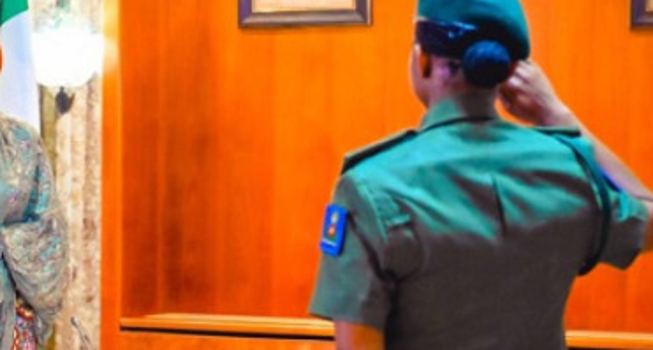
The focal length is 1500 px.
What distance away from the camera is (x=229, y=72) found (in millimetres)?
5684

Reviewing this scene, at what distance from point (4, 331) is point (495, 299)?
8.37ft

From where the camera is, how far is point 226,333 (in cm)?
551

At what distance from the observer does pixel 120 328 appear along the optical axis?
5573 mm

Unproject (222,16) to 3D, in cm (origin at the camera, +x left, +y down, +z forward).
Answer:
(40, -60, 569)

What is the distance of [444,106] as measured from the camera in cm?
201

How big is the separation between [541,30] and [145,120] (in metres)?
1.52

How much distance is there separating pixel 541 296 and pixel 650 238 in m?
0.21

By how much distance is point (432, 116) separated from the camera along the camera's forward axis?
2.01 m

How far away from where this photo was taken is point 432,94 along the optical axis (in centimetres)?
202

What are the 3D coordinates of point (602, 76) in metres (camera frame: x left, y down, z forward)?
(-0.99, -0.35, 5.42)

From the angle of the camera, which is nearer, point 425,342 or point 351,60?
point 425,342

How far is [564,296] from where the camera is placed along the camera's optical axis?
6.80 feet

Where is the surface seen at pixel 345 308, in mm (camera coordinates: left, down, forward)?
(-24, 169, 1903)

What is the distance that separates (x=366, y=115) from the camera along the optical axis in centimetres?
557

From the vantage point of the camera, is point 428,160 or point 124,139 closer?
point 428,160

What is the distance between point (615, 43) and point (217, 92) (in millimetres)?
1484

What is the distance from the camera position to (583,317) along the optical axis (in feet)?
17.9

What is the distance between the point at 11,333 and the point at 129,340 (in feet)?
4.39

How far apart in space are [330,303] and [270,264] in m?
3.78

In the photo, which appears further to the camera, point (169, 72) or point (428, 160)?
point (169, 72)
